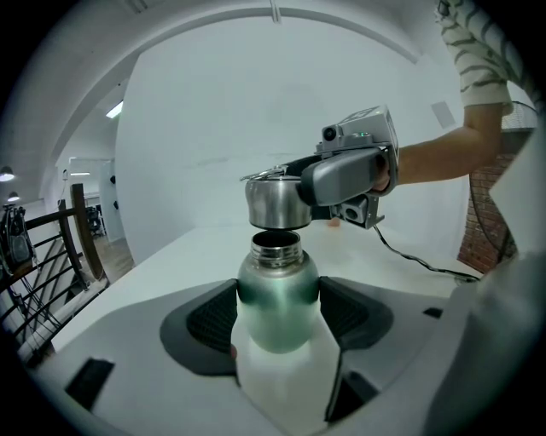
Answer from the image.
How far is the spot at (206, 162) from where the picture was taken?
About 48.6 cm.

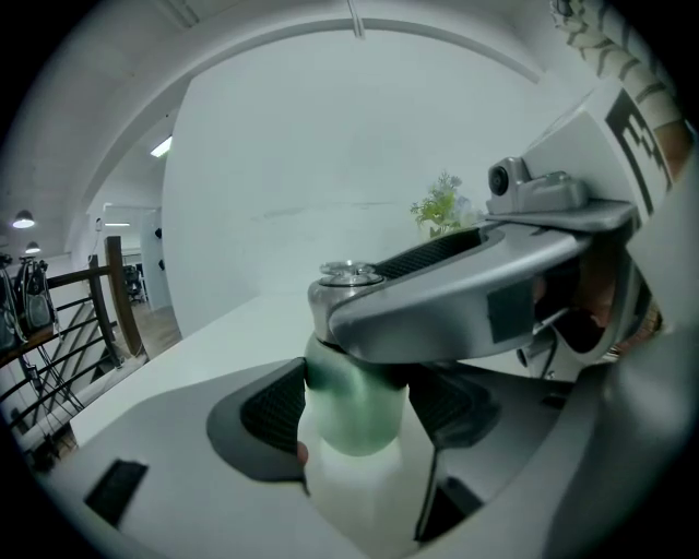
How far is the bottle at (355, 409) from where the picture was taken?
About 8.1 cm.

